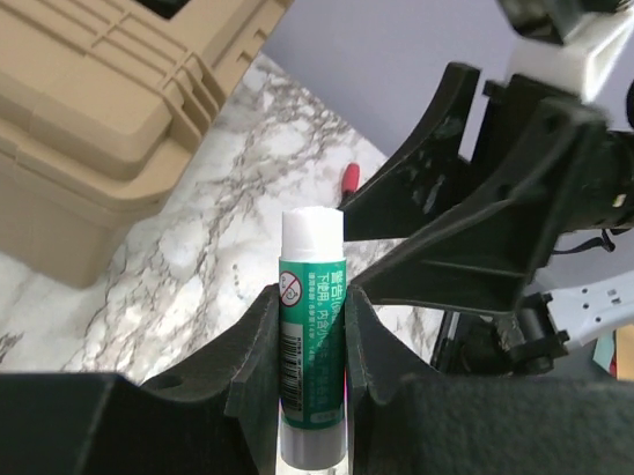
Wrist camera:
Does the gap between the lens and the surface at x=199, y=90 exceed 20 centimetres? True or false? True.
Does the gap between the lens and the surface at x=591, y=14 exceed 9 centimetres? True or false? True.
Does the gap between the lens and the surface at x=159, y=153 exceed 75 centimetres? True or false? False.
